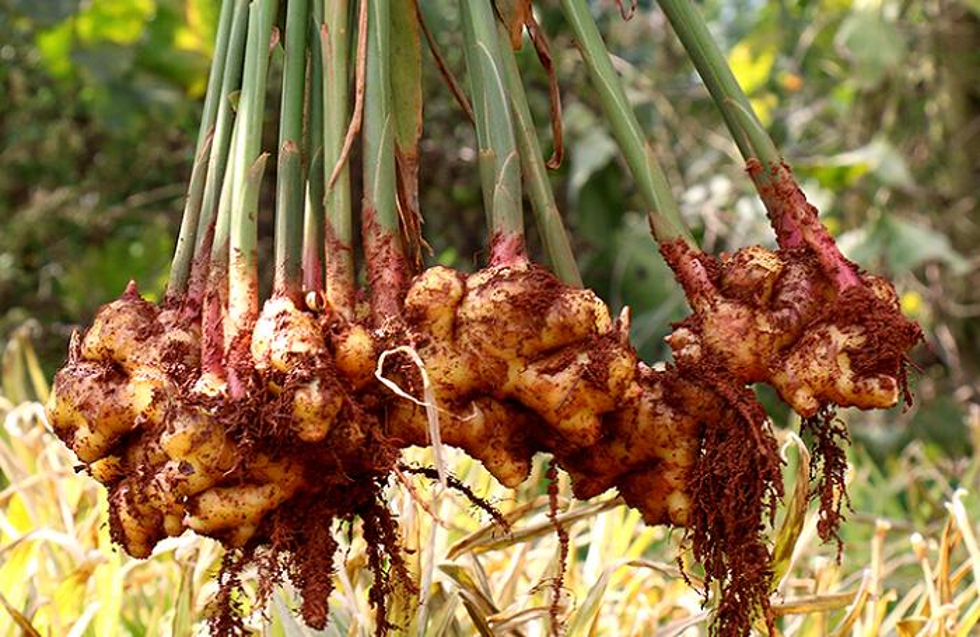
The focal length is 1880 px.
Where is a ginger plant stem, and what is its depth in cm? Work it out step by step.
Pixel: (314, 163)
Edges: (311, 289), (317, 0)
Span in pixels = √((317 - 311)² + (289 - 0)²) = 289 px
True span ≈ 10.5 cm
Depth = focal length × true span / span in pixels = 1880 × 10.5 / 289 = 68.3 cm
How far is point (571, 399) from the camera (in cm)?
64.4
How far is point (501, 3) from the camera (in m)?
0.725
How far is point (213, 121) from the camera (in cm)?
71.1
